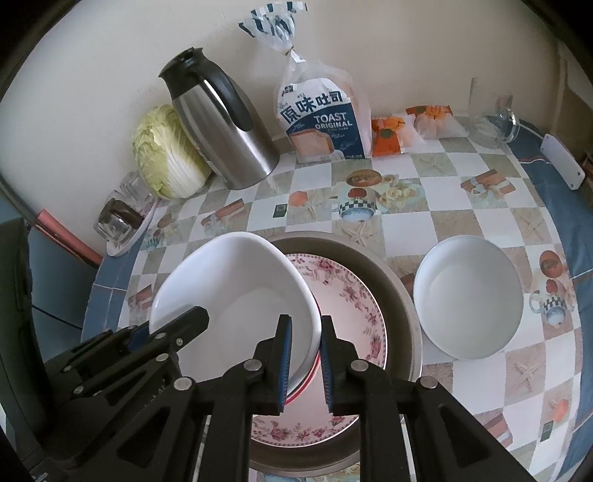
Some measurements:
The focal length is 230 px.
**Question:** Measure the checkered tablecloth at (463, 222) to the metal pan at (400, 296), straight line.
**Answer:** 16.0cm

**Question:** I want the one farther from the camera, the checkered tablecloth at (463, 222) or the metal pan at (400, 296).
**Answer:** the checkered tablecloth

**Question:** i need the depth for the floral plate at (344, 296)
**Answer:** 20.7cm

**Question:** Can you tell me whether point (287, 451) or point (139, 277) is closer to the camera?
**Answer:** point (287, 451)

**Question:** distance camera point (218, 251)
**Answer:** 14.3cm

